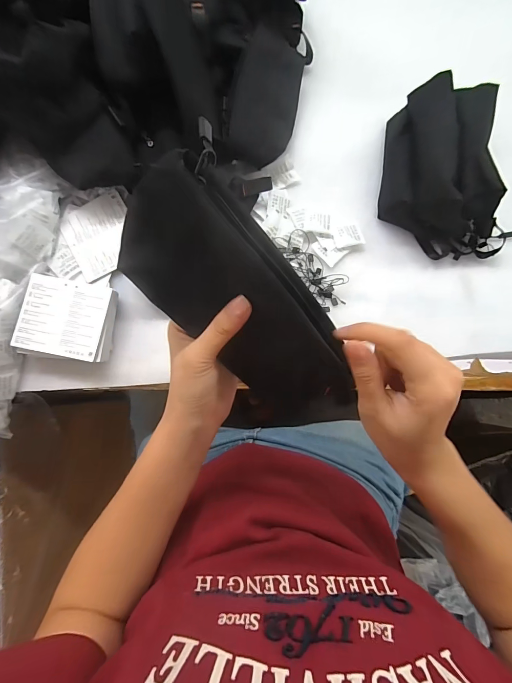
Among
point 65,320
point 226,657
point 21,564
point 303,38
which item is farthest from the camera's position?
point 21,564

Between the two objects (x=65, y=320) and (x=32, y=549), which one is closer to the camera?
(x=65, y=320)

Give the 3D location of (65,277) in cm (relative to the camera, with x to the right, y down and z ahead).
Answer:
(-24.4, -8.3, 42.4)

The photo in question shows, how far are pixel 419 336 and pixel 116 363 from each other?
1.291 ft

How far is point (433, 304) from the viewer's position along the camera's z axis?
443 millimetres

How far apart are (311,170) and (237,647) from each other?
501mm

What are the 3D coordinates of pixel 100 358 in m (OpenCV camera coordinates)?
(-0.185, 0.020, 0.392)

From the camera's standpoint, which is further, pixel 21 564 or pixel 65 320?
pixel 21 564

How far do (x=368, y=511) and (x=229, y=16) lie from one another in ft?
2.067

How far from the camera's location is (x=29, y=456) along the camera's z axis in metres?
0.604

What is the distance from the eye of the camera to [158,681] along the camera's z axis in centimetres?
17.3

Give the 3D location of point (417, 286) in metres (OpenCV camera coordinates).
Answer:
(0.217, -0.074, 0.445)

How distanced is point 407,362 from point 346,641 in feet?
0.562

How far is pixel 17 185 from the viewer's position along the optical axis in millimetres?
406

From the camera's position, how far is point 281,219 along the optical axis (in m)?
0.435

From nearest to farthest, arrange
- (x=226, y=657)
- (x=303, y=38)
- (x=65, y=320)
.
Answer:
(x=226, y=657)
(x=65, y=320)
(x=303, y=38)

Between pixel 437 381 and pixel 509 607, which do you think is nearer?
pixel 437 381

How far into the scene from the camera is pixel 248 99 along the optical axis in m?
0.392

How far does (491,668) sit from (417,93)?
55.5cm

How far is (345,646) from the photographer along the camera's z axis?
0.195m

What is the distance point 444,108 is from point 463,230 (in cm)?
14.4

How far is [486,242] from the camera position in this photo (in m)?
0.438

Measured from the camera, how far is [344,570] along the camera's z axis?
0.897ft
